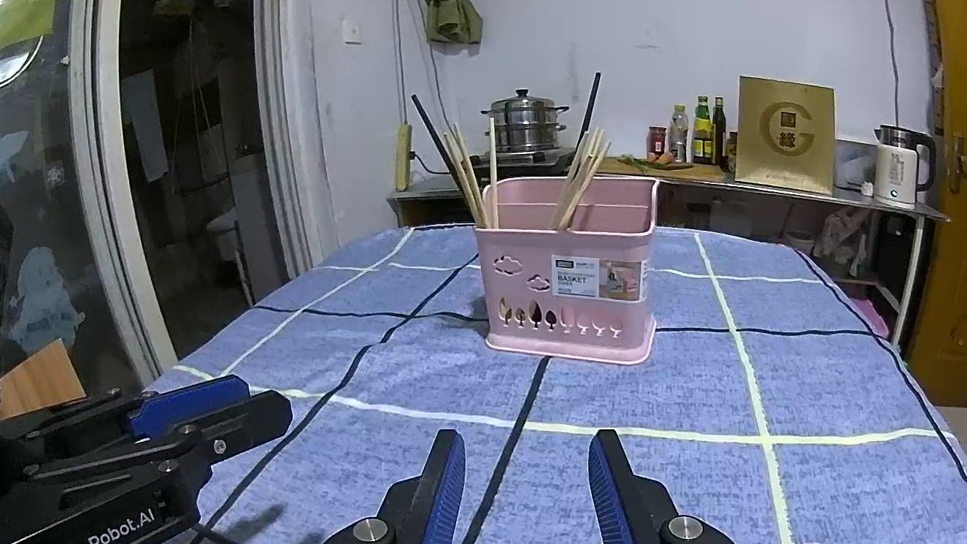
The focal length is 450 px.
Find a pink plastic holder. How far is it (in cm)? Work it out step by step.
Pixel: (568, 293)
Opposite edges: (481, 267), (647, 271)
Size in pixels = sqrt((647 - 481)**2 + (271 - 267)**2) = 166 px
True size ~ 13.8 cm
Depth = focal length * true size / size in pixels = 450 * 13.8 / 166 = 37.4 cm
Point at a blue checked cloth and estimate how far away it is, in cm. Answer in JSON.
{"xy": [787, 428], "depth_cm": 26.6}
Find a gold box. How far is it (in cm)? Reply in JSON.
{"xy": [783, 119], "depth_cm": 97.7}
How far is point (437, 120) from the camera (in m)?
1.628
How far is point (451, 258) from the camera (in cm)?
65.1
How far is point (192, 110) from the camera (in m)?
2.161
